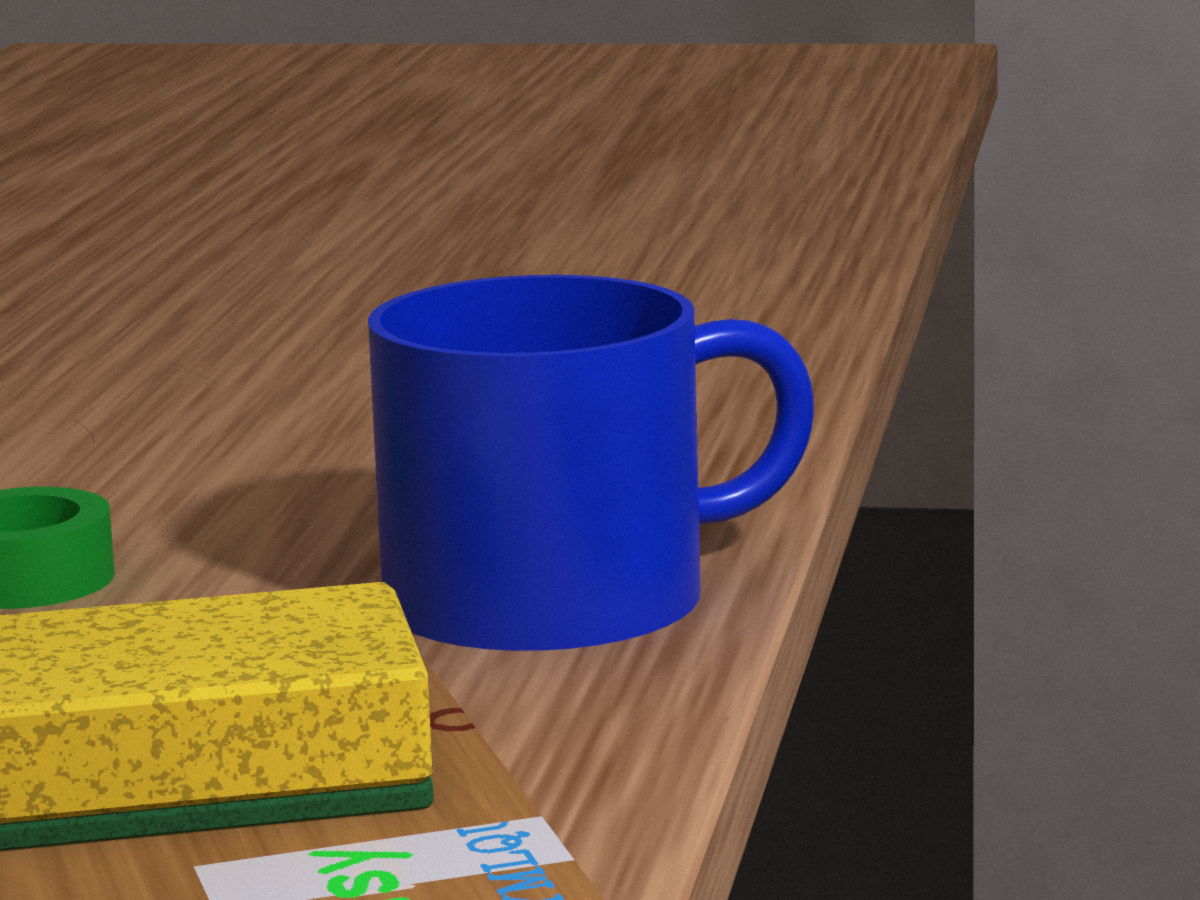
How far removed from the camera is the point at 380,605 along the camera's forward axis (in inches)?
30.96

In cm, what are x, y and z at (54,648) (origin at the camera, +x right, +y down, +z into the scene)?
(-12.3, 4.5, 76.5)

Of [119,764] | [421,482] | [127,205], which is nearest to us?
[119,764]

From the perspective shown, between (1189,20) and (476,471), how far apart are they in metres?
1.552

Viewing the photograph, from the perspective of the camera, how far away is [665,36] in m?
4.116

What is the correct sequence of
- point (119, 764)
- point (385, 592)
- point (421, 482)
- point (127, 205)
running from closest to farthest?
point (119, 764), point (385, 592), point (421, 482), point (127, 205)

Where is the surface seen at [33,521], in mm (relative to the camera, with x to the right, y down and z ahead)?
(-156, 20, 932)

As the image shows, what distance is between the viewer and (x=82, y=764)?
2.413 ft

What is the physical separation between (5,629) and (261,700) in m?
0.075

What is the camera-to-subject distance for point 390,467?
0.863 metres

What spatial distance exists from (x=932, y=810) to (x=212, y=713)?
2.452 m

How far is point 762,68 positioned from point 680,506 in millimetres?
789

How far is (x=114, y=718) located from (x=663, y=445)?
0.181 meters

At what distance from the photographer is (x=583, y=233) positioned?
1301 millimetres

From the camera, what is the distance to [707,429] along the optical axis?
1040 millimetres

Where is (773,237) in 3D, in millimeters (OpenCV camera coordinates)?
(66, -81, 1285)

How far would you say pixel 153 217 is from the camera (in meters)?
1.352

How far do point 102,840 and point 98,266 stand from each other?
1.832ft

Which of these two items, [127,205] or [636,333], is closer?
[636,333]

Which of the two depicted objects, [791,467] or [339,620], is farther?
[791,467]

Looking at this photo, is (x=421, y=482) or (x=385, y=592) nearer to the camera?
(x=385, y=592)

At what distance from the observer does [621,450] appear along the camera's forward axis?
846mm

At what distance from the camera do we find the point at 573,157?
1440mm
